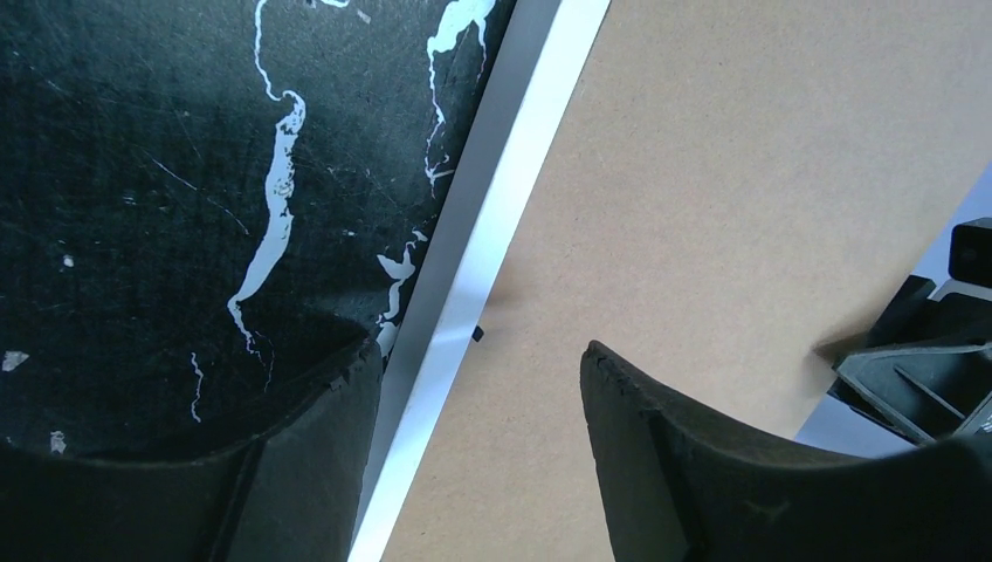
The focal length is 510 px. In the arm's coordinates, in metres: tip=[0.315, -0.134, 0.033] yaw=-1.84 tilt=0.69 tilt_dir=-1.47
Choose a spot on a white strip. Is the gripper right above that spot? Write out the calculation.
White strip: pixel (552, 29)
Spot straight below the gripper: (473, 341)
Offset right in the image ≈ 0.024 m
Offset up in the image ≈ 0.081 m
Image right, in the arm's axes = (cos(yaw), sin(yaw)) = (cos(-1.84), sin(-1.84)) = (-0.266, -0.964)
Image up, in the arm's axes = (-sin(yaw), cos(yaw)) = (0.964, -0.266)
Move = offset right × image right + offset up × image up = 0.024 × (-0.266, -0.964) + 0.081 × (0.964, -0.266) = (0.072, -0.045) m
Goal = tip + move = (0.315, -0.134) + (0.072, -0.045) = (0.387, -0.179) m
Distance to move = √(0.072² + (-0.045)²) = 0.085 m
Lined up (within 0.02 m)? 0.085 ≥ 0.02, so no
